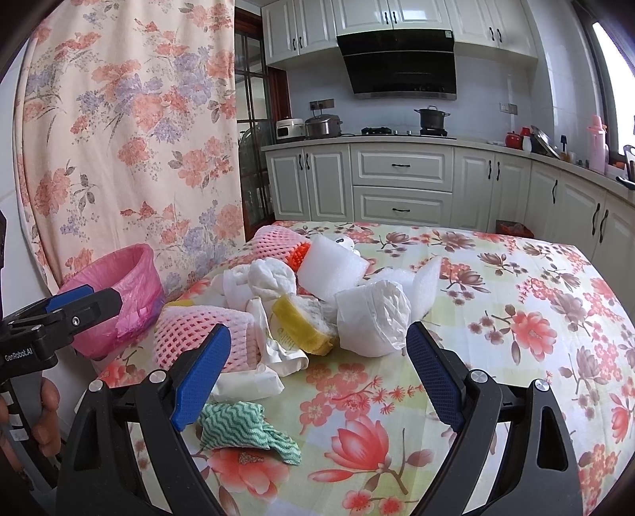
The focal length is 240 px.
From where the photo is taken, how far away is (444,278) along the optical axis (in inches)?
12.94

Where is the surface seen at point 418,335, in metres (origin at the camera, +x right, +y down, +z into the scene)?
(0.044, 0.032, 0.099)

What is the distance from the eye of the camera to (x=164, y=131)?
483 mm

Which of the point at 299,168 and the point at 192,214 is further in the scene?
the point at 299,168

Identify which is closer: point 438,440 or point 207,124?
point 438,440

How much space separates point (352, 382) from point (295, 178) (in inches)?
74.67

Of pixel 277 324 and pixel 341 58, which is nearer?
pixel 277 324

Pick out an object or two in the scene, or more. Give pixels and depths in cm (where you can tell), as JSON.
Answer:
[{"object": "tablecloth", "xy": [536, 317]}, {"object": "bin", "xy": [140, 297], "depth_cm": 30.6}, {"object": "white wad", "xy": [373, 317], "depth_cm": 20.9}, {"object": "yellow sponge", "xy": [301, 321], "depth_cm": 21.8}, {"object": "green cloth", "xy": [241, 428], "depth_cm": 14.4}]

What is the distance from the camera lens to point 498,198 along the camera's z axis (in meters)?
1.287

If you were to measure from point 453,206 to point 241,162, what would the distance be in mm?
1777

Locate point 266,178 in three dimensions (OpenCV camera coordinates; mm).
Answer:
(-505, -804, 2205)

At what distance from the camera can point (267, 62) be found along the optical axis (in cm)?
164.6

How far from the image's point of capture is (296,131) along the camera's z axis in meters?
1.938

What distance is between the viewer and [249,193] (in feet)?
6.909

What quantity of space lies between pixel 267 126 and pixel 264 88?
0.420 metres

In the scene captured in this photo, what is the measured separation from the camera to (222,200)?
2.367 feet

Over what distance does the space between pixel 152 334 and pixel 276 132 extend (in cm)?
211.4

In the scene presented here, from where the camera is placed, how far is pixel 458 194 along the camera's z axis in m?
1.420
